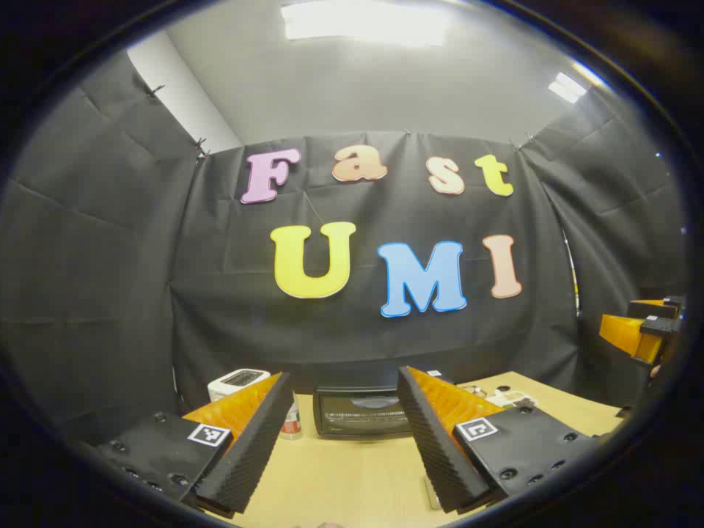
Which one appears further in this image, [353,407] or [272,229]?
[272,229]

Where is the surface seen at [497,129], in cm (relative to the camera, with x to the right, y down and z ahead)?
(181.3, -186.1, 198.9)

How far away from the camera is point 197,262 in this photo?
2.980ft

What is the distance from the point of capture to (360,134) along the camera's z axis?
45.76 inches

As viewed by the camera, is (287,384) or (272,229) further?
(272,229)

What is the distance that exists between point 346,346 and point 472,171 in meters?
1.177

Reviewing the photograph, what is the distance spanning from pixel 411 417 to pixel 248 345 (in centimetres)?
93.5

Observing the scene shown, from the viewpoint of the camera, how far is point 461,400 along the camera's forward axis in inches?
3.60

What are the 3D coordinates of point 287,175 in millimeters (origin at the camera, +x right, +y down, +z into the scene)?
(-322, -512, 1082)

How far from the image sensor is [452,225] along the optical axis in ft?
3.255

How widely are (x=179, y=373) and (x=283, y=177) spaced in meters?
1.246

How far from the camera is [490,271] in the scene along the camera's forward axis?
3.057ft

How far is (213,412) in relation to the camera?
77 mm

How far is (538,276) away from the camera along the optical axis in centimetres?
90.5

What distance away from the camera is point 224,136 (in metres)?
2.073

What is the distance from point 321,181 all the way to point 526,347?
137.2 centimetres

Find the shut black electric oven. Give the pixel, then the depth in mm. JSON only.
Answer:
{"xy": [360, 413], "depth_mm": 487}

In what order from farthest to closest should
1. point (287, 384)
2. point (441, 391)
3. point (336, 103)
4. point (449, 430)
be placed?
point (336, 103) → point (287, 384) → point (441, 391) → point (449, 430)
